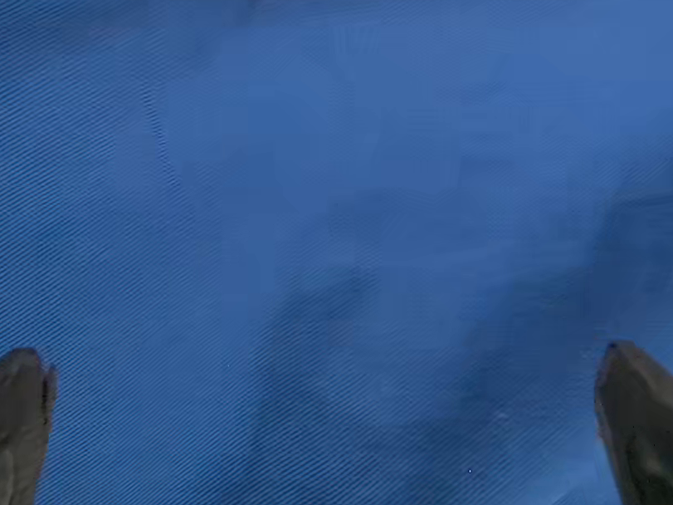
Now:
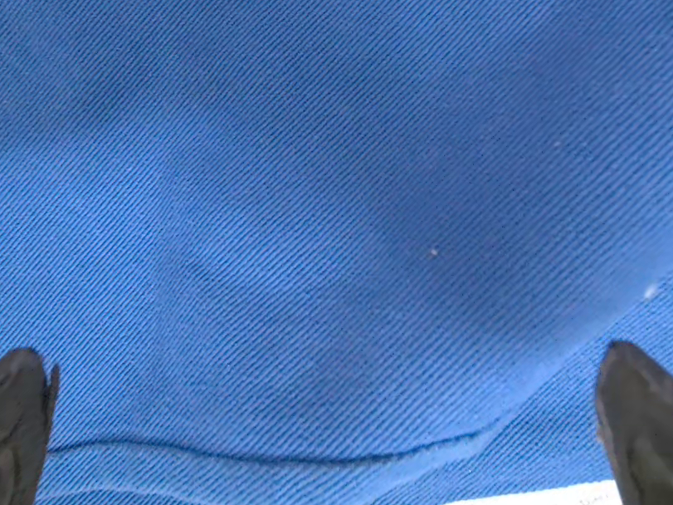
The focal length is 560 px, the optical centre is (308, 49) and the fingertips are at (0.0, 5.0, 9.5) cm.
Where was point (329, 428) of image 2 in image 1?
out of view
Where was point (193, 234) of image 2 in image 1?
[308, 367]
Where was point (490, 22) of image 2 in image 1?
[546, 257]
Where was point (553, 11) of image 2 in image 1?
[584, 262]
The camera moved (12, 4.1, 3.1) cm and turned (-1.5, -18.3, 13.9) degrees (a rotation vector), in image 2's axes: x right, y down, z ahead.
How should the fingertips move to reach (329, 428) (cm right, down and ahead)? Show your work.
In image 1: out of view, so can't triangulate
Estimated depth ≈ 13.5 cm
Right of the camera ≈ 0.5 cm
Down from the camera ≈ 8.5 cm
From the fingertips = (right, down, depth) − fingertips = (0.5, 8.5, 13.5) − (0.0, 5.0, 9.5) = (0.5, 3.5, 4.0) cm
Would closing now pinch that exact spot? no
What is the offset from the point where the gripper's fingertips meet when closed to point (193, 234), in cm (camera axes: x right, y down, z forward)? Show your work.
In image 1: (308, 367)
Lens distortion: small
Corrected for the turn = (308, 367) rotated by (1.5, 18.3, -13.9) degrees = (572, 339)
Parallax in x = 572 − 193 = 379 px
Pixels from centre = 572 − 308 = 264 px
Depth = (focal length × move right − pixels from centre × move ahead) / parallax = (560 × 12 − 264 × 3.1) / 379 = (6720 − 818.4) / 379 = 5901.6 / 379 = 15.6 cm
Right of the camera ≈ -3.2 cm
Down from the camera ≈ 4.8 cm
From the fingertips = (right, down, depth) − fingertips = (-3.2, 4.8, 15.6) − (0.0, 5.0, 9.5) = (-3.2, -0.2, 6.1) cm
Would closing now pinch that exact spot? no
